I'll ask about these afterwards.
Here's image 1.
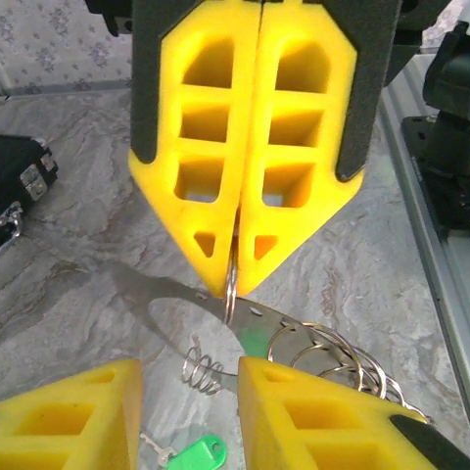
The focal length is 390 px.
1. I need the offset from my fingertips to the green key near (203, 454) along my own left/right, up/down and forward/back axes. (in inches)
0.5 in right, then 7.3 in down, then 4.3 in forward
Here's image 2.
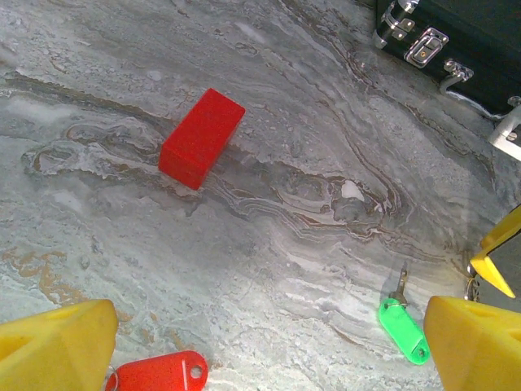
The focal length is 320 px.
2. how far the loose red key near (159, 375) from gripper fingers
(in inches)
3.9 in
